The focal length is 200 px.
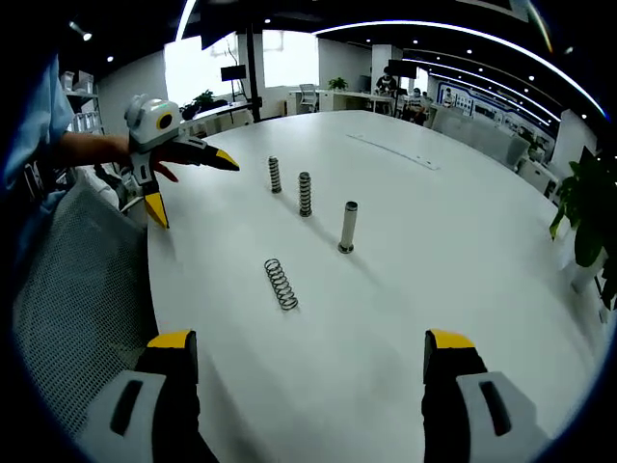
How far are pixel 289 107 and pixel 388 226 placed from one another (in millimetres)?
4795

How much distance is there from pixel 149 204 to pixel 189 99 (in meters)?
4.505

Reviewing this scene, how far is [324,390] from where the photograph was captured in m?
0.119

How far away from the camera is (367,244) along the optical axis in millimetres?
228

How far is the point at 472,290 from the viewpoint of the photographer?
0.172m

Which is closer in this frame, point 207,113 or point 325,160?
point 325,160

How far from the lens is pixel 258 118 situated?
93.4 cm

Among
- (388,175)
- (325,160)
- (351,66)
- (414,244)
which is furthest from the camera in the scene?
(351,66)

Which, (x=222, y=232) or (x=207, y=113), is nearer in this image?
(x=222, y=232)

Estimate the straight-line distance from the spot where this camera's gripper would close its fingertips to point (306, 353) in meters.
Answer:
0.033

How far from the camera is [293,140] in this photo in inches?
20.78

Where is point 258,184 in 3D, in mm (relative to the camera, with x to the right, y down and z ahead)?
(-91, -94, 334)

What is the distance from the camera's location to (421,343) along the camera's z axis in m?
0.139

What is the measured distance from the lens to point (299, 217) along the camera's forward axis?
266 mm

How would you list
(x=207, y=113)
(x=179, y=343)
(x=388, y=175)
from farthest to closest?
(x=207, y=113) > (x=388, y=175) > (x=179, y=343)

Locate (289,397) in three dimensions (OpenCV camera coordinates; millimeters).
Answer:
(-16, 115, 114)

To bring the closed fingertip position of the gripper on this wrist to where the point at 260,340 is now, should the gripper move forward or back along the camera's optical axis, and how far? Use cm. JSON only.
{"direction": "forward", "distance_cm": 2.3}

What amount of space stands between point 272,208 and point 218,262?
0.110m

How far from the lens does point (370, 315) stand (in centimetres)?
16.4

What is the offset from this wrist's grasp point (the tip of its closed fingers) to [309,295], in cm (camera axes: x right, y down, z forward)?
(-0.6, -1.0, 5.6)

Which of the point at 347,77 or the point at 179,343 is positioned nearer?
the point at 179,343

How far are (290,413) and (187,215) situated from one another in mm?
297

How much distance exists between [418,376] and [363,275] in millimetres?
112

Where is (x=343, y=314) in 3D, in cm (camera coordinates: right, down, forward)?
(2.7, 6.6, 16.6)

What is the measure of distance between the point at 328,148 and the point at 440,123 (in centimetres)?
80.0

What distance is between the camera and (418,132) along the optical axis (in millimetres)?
709

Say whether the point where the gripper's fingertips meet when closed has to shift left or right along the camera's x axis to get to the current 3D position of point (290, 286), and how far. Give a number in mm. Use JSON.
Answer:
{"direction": "left", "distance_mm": 23}
